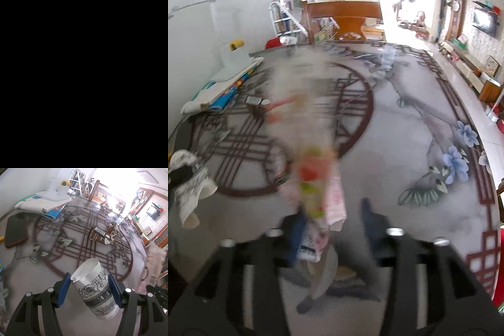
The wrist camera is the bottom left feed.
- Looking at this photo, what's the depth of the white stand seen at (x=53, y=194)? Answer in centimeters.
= 34.2
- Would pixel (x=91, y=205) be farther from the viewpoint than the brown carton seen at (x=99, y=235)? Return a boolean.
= True
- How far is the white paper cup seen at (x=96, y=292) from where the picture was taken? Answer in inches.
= 3.5
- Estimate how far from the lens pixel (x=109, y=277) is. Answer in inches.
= 4.0
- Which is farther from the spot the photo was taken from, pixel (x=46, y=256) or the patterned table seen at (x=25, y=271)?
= pixel (x=46, y=256)
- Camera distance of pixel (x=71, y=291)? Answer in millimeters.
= 156
